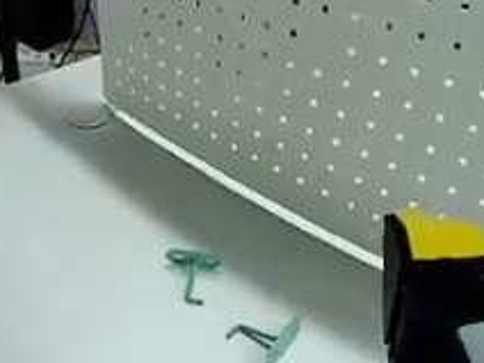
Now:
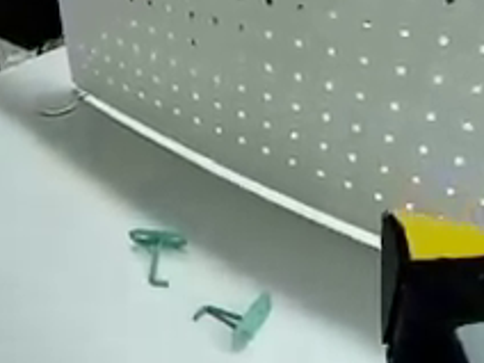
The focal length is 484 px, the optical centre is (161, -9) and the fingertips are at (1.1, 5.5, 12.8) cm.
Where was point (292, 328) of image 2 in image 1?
[322, 351]
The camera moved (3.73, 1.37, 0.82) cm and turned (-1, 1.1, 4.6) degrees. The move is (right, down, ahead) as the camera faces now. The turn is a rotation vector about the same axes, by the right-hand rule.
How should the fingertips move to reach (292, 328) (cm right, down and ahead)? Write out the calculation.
Same point in image 1: (322, 351)
Lens distortion: too large to triangulate
Depth ≈ 25.1 cm
Right of the camera ≈ 8.5 cm
Down from the camera ≈ 22.0 cm
Offset = (right, down, depth) − fingertips = (8.5, 22.0, 25.1) − (1.1, 5.5, 12.8) = (7.4, 16.5, 12.3) cm
Would closing now pinch that exact spot? no
